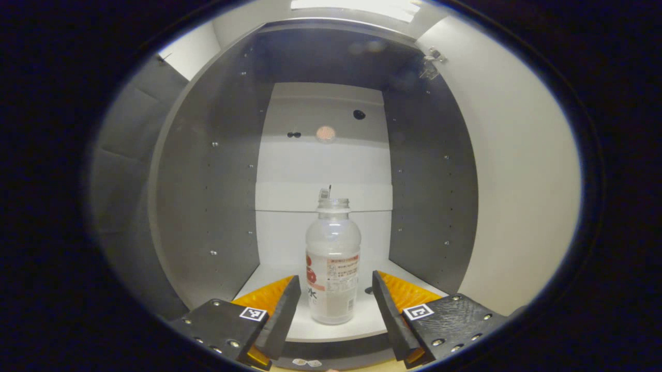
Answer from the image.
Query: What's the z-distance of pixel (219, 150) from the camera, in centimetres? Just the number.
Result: 18.8
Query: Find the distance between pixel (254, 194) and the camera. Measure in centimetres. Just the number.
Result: 36.4
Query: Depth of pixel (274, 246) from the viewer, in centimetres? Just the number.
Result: 36.6
